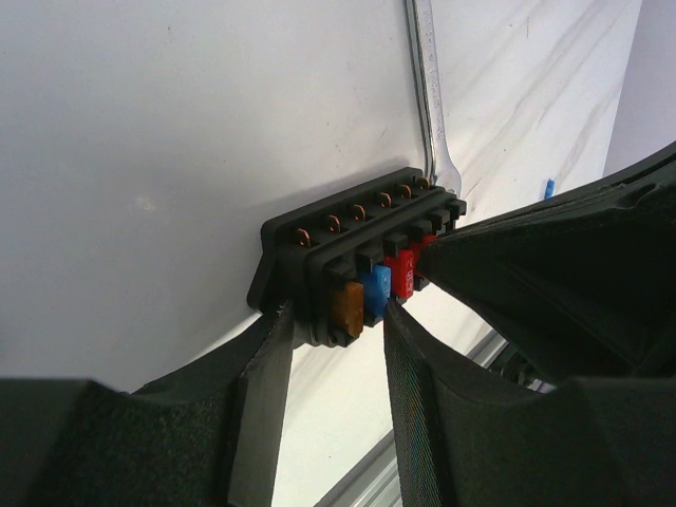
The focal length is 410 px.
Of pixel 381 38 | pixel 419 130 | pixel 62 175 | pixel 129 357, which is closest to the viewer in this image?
pixel 62 175

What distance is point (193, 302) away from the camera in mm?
133

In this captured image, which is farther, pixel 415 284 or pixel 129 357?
pixel 415 284

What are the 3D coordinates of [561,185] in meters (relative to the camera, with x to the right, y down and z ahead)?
(0.232, -0.073, 0.427)

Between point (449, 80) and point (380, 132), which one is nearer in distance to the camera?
point (380, 132)

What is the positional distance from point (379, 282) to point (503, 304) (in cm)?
4.5

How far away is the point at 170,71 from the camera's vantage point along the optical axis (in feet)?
0.36

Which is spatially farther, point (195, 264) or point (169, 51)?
point (195, 264)

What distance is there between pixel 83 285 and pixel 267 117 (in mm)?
75

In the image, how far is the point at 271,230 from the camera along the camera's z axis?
0.469ft

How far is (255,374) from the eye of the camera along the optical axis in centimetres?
8.6

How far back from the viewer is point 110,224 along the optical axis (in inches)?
4.25

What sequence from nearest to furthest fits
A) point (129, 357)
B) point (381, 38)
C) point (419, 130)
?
point (129, 357), point (381, 38), point (419, 130)

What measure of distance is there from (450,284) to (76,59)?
0.14 metres

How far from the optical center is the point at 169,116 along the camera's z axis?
4.42 inches

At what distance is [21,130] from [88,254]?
0.104 feet

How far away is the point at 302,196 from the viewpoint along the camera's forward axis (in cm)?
15.7

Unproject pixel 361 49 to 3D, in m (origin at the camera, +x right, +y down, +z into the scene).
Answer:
(0.009, -0.081, 0.161)

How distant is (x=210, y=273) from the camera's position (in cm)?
13.5

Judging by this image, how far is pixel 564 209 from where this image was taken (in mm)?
124

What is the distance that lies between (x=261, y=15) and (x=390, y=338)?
108 millimetres

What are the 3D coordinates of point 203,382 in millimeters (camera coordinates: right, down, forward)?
(-25, 24, 77)

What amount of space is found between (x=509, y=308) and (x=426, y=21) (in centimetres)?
12.9
